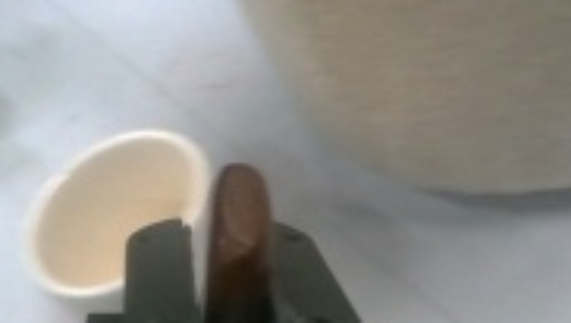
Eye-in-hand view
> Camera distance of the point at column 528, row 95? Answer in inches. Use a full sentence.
The range from the camera to the point at column 528, row 95 is 7.3 in.
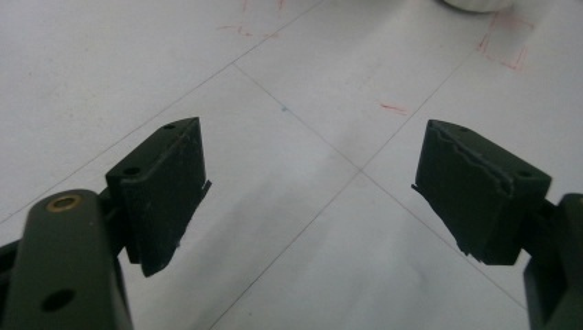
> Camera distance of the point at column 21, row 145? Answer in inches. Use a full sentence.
The range from the camera to the point at column 21, row 145 is 5.6 in.
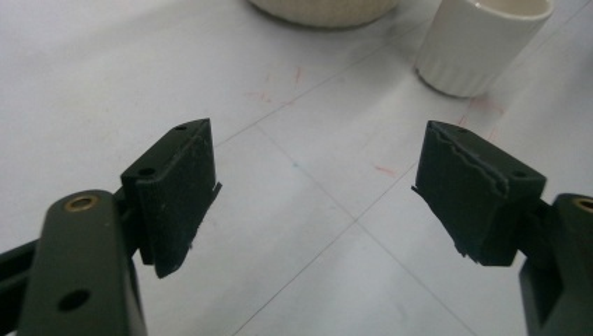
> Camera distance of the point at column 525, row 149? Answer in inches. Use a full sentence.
The range from the camera to the point at column 525, row 149 is 8.4 in.
